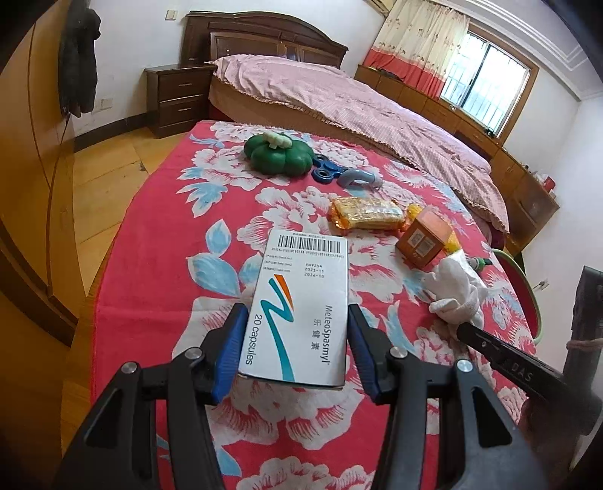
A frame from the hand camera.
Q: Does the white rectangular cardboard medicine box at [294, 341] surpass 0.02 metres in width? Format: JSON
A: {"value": true}
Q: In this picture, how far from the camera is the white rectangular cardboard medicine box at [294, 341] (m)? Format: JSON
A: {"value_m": 0.100}
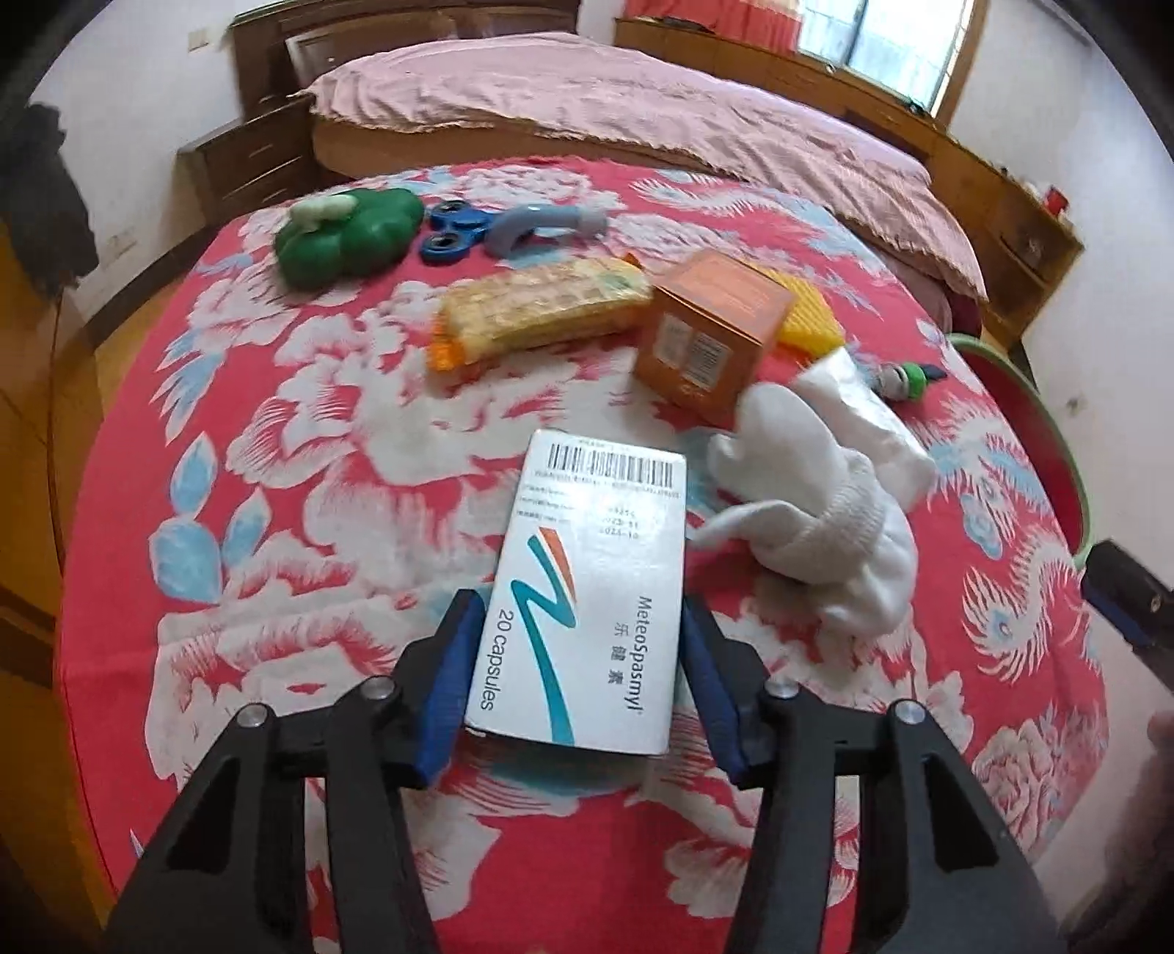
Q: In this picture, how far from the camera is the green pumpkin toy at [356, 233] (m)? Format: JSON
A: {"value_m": 0.187}
